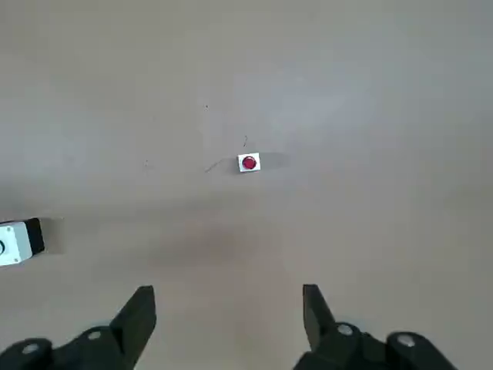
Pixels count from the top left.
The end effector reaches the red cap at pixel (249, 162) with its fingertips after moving 1.0 centimeters to the right, 5.4 centimeters up and 35.3 centimeters forward.
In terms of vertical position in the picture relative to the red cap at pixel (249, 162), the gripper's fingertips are further down.
